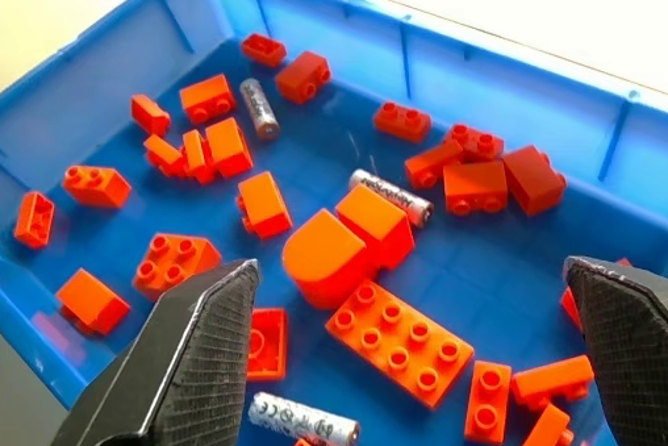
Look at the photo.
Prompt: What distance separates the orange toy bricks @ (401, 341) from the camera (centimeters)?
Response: 22.2

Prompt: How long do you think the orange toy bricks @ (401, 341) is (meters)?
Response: 0.060

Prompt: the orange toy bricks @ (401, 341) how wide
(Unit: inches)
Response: 1.2

